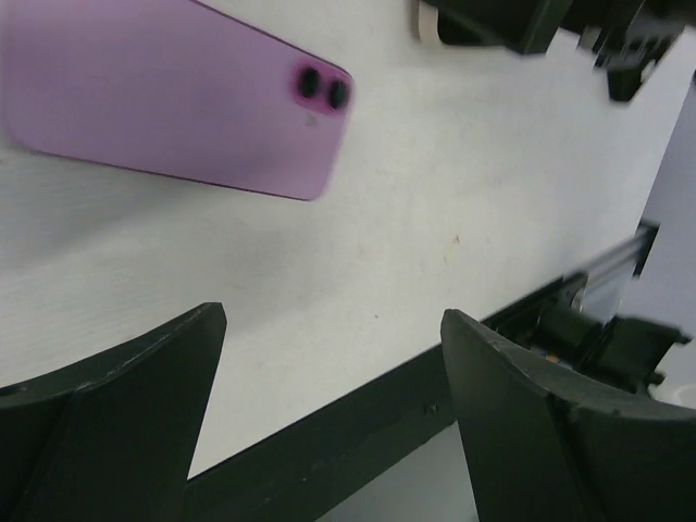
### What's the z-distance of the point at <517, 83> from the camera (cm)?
31 centimetres

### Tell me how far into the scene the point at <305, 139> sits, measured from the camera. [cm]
23 centimetres

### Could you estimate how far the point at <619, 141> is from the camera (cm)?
46 centimetres

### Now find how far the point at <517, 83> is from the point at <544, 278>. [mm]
248 millimetres

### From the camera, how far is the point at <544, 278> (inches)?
19 inches

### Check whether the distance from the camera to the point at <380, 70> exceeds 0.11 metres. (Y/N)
Y

